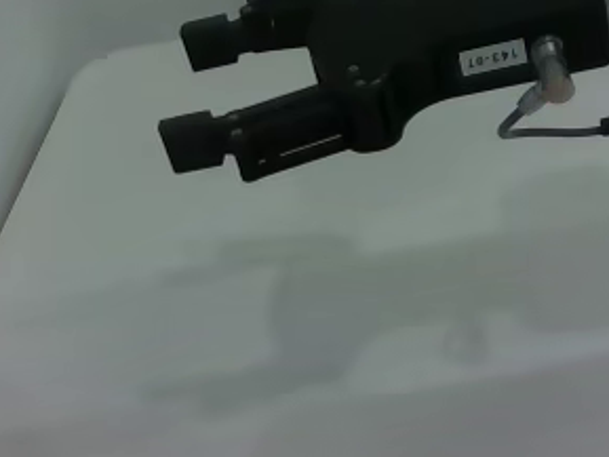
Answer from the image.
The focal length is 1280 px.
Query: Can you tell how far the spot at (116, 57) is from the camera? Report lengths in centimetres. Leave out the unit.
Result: 75.2
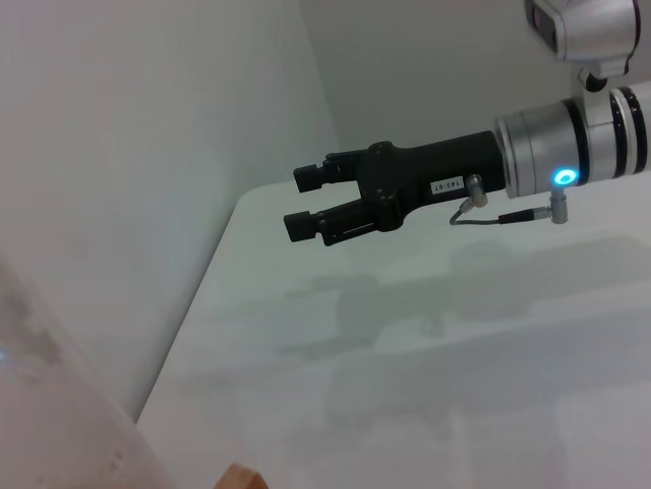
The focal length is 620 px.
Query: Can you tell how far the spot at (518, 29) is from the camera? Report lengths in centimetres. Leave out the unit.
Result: 101.9
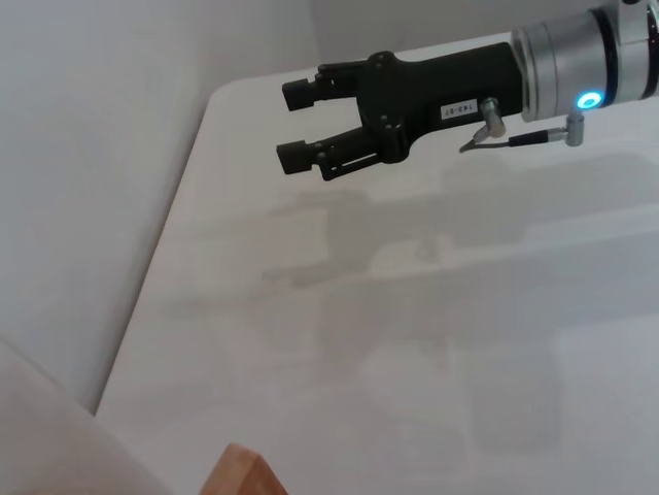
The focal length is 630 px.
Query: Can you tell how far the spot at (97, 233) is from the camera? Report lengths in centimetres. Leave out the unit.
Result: 47.9
